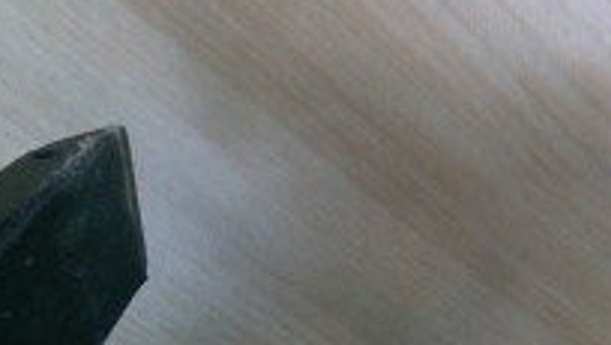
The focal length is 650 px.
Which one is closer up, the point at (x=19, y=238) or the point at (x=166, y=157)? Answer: point at (x=19, y=238)
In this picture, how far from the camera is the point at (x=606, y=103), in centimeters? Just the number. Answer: 11.0
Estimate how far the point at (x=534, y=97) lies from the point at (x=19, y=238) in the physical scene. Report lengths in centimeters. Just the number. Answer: 8.2
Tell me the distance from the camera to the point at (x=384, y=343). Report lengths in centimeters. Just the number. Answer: 12.8
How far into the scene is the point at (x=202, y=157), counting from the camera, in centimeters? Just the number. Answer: 12.1
